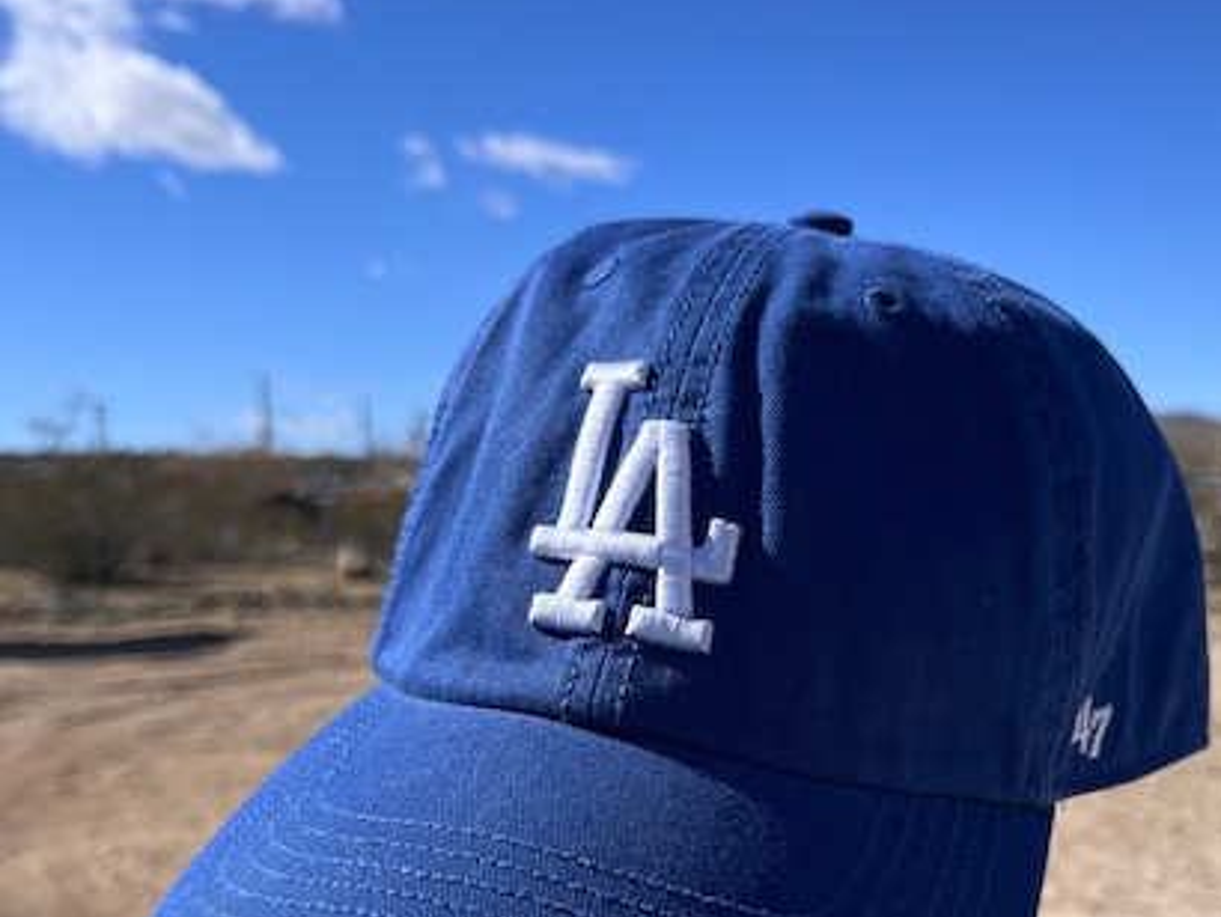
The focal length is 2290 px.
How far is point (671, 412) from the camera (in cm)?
50.2
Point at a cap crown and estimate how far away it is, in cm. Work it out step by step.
Location: (805, 519)
Opposite edges: (430, 448), (1198, 596)
Size in pixels = √((1198 − 430)² + (596 − 448)²) = 782 px
Real size ≈ 17.6 cm
Depth = focal length × real size ÷ size in pixels = 2290 × 17.6 ÷ 782 = 51.5 cm
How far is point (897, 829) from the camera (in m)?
0.51
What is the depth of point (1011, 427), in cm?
52.3
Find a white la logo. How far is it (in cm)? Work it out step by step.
Location: (614, 513)
Opposite edges: (614, 364), (644, 641)
Size in pixels = √((644 − 614)² + (641 − 364)²) = 279 px
Real size ≈ 6.0 cm
Depth = focal length × real size ÷ size in pixels = 2290 × 6.0 ÷ 279 = 49.2 cm
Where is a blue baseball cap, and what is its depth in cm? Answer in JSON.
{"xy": [728, 698], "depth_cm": 49.2}
